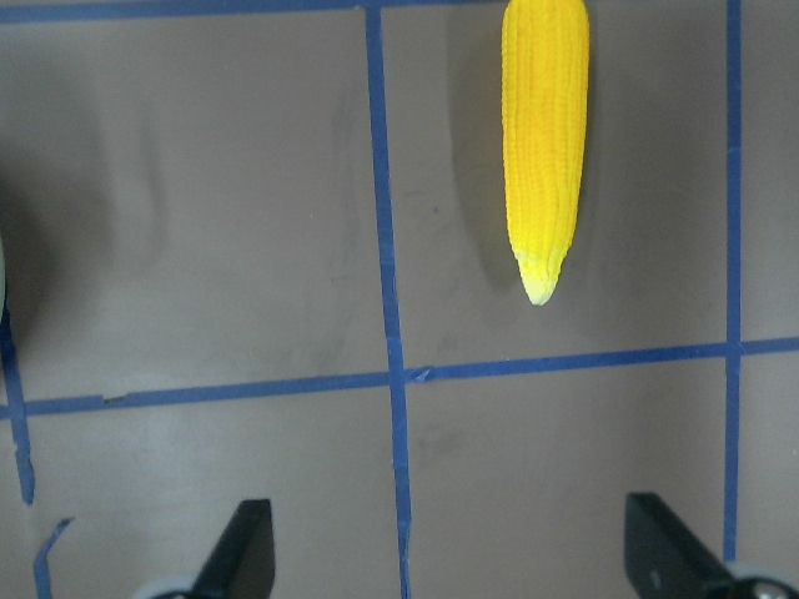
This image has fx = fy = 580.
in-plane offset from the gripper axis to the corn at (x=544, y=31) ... right 6.6 cm / up 19.1 cm
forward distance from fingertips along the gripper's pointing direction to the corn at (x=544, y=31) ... 18.4 cm
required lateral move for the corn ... right
